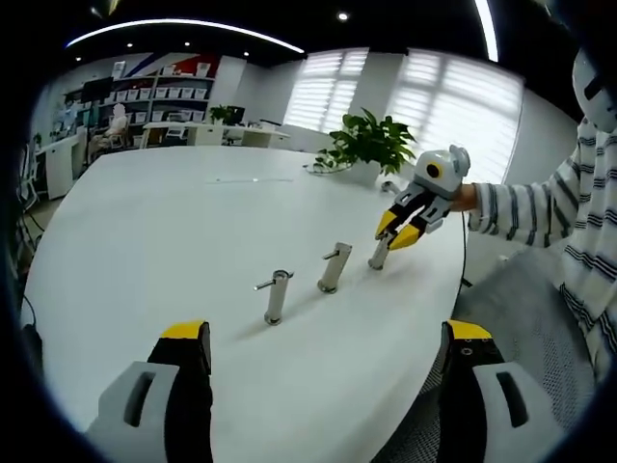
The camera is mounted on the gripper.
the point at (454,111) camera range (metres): 1.764
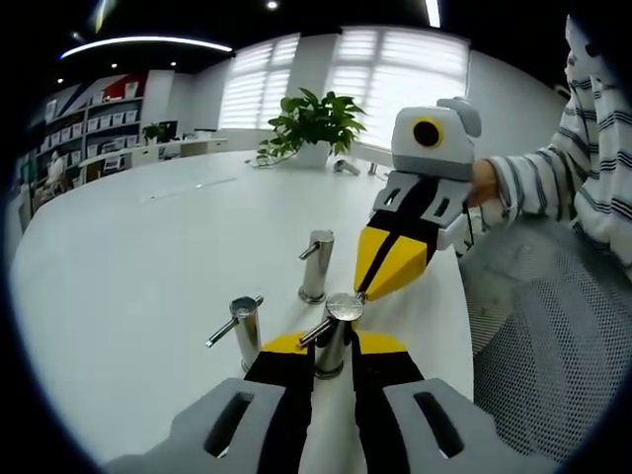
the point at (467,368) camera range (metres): 0.133
